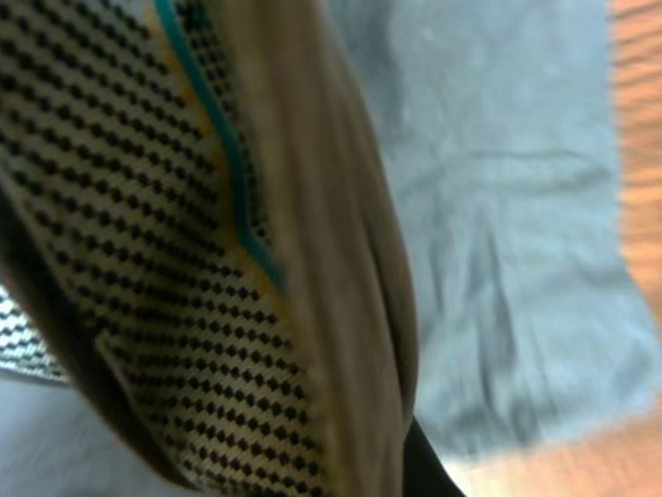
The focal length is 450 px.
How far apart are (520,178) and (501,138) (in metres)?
0.018

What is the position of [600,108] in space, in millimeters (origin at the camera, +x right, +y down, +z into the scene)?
(107, -55, 169)

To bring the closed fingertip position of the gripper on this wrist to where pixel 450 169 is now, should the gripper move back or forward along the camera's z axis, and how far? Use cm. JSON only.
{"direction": "forward", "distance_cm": 7.8}

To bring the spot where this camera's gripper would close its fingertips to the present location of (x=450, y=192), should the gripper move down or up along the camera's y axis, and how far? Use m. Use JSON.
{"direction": "up", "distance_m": 0.056}

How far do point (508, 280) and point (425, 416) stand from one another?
0.072 m

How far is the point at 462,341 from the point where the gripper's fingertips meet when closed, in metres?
0.108

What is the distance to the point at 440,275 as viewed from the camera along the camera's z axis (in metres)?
0.183

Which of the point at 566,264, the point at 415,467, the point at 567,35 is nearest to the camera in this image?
the point at 415,467

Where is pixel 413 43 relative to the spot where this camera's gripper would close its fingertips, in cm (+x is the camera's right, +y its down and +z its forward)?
(2.4, -10.8, 6.6)

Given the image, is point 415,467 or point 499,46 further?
point 499,46

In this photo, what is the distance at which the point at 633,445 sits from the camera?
211 millimetres

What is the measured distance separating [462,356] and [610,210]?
0.088 m

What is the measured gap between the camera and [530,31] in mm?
161

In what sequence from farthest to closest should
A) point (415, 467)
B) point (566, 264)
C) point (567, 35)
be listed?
point (566, 264) → point (567, 35) → point (415, 467)

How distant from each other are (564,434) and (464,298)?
0.300 feet

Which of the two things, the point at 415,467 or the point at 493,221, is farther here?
the point at 493,221

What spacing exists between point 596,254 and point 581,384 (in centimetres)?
6.2

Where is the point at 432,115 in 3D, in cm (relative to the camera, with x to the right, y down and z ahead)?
(3.9, -5.0, 16.8)

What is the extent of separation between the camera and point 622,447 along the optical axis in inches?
8.31

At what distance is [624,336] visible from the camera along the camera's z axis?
194mm

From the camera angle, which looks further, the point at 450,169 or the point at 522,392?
the point at 522,392

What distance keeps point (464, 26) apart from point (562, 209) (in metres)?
0.082

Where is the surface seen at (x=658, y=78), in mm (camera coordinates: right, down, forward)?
(130, -67, 167)

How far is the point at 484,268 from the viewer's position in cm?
18.3

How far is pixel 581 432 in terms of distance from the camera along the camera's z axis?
8.17 inches

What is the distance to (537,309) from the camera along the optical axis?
0.618 ft

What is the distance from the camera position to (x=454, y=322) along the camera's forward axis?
0.616 ft
